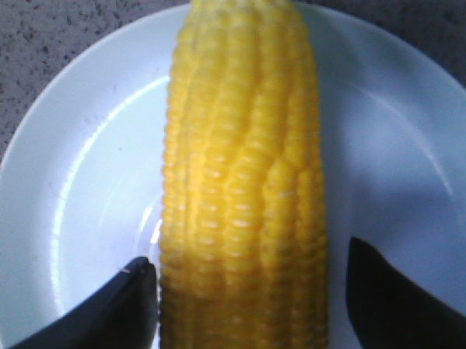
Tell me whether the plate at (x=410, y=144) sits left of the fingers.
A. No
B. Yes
A
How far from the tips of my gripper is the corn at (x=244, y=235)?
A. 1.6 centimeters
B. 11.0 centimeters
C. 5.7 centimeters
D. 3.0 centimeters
D
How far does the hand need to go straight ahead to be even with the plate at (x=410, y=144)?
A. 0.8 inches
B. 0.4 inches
A
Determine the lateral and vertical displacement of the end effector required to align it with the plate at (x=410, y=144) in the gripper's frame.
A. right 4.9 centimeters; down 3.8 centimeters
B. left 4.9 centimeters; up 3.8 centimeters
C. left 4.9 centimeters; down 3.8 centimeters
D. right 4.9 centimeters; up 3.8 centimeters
D
